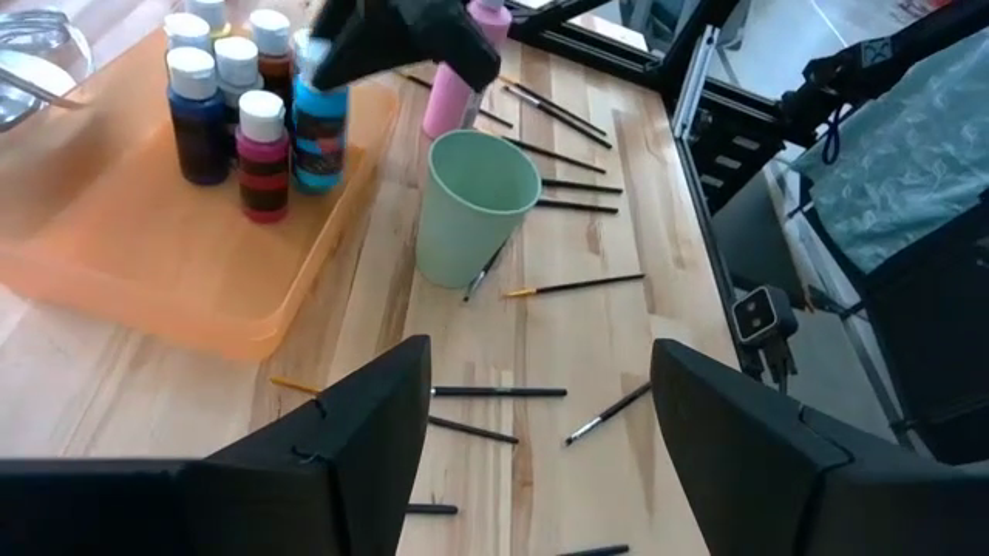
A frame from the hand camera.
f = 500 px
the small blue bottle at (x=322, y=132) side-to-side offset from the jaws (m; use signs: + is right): -0.137
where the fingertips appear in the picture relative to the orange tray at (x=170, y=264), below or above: below
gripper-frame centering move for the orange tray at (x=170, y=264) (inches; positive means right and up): [-9.3, -2.0]
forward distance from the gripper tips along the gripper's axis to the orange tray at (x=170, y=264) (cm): 23.0
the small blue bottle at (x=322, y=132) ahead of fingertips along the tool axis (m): 0.278
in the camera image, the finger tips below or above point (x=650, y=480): above
